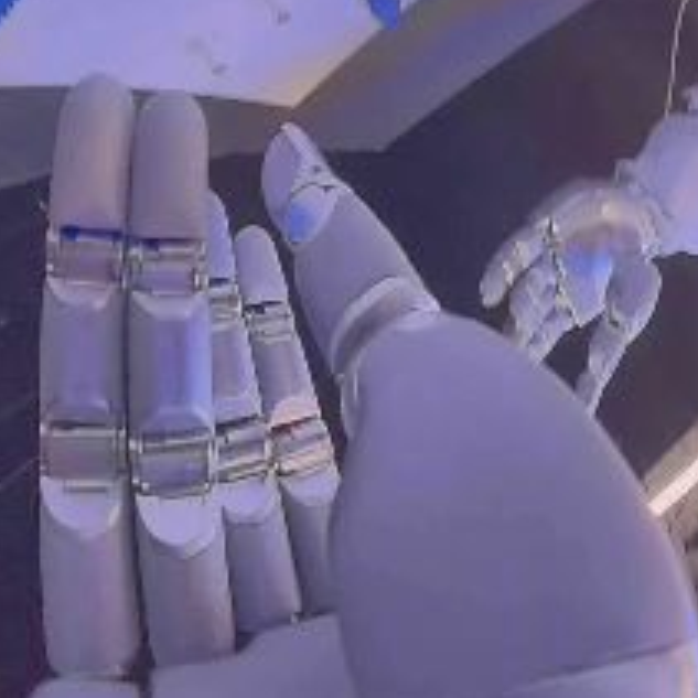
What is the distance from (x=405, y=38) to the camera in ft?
1.240

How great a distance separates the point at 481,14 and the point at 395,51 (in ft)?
0.367

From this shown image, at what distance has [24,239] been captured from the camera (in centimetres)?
63.6

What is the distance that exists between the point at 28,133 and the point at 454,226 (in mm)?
903

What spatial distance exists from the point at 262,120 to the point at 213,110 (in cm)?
7.8

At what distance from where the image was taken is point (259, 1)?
21.6 cm

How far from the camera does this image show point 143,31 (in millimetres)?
181

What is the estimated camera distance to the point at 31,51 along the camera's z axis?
142 mm

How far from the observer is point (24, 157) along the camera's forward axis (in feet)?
0.655

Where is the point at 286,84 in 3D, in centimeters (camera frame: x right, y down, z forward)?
(-5.2, -17.0, 33.6)

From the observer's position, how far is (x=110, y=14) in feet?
0.516

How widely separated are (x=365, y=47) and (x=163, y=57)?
7.88 inches

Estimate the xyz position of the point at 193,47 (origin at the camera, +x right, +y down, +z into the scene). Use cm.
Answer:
(-8.7, -13.2, 21.8)

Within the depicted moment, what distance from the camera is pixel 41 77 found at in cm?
15.9

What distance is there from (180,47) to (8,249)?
24.17 inches

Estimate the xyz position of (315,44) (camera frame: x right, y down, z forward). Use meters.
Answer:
(-0.026, -0.178, 0.298)

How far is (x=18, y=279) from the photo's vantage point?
617 millimetres
